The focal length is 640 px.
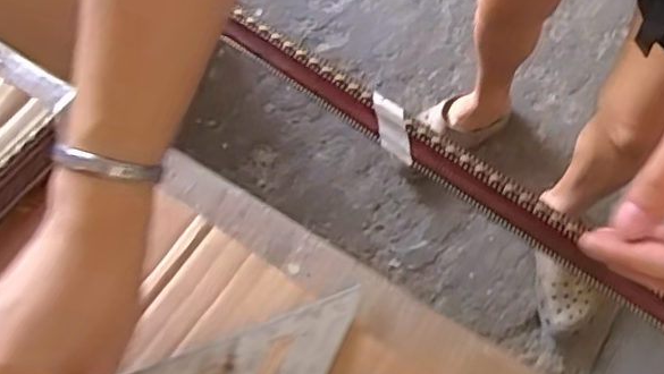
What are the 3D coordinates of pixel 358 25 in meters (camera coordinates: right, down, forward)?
(0.063, -0.341, 1.354)

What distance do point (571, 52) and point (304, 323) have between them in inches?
40.59

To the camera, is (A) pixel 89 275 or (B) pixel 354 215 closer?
(A) pixel 89 275

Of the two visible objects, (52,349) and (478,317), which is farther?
(478,317)

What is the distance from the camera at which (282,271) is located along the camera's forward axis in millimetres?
422

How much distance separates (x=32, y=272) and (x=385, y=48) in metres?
1.049

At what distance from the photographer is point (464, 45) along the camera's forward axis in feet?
4.199

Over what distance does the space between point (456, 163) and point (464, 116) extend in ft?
2.575

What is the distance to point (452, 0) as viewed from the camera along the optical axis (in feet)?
4.305

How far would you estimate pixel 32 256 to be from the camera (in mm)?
361

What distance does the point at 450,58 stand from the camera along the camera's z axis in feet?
4.192

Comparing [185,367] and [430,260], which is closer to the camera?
[185,367]

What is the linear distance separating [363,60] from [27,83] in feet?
2.895

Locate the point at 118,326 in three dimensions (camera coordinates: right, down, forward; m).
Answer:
(-0.099, 0.068, 0.356)

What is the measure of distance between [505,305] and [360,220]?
1.000ft

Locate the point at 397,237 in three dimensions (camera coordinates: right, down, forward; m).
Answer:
(0.130, 0.091, 1.195)

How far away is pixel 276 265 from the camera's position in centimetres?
42.3

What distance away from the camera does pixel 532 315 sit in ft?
3.614

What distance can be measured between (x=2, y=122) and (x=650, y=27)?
1.705 ft

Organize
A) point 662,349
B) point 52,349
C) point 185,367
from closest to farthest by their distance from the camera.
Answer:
point 52,349
point 185,367
point 662,349

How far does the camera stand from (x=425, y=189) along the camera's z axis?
119.0 centimetres

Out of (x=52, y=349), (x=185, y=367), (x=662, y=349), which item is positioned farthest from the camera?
(x=662, y=349)

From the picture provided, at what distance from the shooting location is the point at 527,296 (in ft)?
3.645
